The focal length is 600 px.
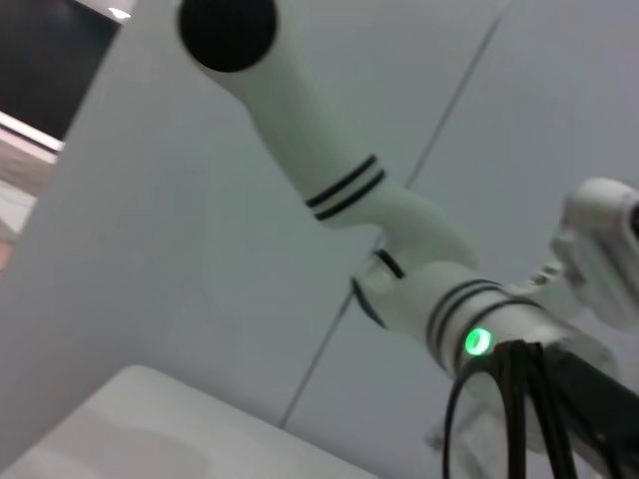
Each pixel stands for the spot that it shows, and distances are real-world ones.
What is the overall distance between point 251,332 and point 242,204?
152 millimetres

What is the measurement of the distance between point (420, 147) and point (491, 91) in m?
0.10

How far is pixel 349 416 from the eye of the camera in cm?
72.9

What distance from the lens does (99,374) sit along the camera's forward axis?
0.71 meters

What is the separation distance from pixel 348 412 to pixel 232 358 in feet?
0.51

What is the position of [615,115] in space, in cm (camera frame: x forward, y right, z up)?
(70.8, 33.5, 14.6)

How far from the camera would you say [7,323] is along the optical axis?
0.70 meters

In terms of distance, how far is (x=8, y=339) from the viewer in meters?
0.70

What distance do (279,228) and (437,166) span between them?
19.8 centimetres

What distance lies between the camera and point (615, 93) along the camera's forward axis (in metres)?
0.70

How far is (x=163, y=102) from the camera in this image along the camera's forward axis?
681 mm

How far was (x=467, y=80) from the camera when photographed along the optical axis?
2.262 feet

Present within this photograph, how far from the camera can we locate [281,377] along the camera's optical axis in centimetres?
71.9

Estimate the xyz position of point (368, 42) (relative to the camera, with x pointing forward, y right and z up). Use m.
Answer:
(0.677, 0.048, 0.222)

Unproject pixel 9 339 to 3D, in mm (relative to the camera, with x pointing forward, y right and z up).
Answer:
(702, -364, -114)

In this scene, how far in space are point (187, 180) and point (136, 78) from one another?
123 mm

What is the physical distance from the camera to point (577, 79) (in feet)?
2.29

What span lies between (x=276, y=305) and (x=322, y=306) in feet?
0.18
